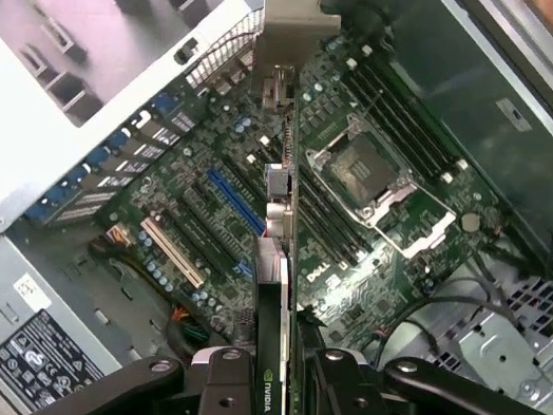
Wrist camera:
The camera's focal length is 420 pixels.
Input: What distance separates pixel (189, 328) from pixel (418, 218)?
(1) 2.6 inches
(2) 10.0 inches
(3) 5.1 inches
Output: 2
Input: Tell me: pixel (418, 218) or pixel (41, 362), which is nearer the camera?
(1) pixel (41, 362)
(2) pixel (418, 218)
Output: 1
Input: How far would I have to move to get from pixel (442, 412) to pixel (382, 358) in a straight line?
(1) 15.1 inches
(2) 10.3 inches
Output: 1
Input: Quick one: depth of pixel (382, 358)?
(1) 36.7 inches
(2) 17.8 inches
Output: 2
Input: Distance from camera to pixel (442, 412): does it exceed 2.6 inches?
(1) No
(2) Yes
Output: 2
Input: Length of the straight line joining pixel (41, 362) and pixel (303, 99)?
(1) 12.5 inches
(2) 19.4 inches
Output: 1
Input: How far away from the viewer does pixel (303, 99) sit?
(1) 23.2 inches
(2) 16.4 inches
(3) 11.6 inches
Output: 2
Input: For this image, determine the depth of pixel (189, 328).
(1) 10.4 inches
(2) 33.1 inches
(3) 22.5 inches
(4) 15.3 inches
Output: 4
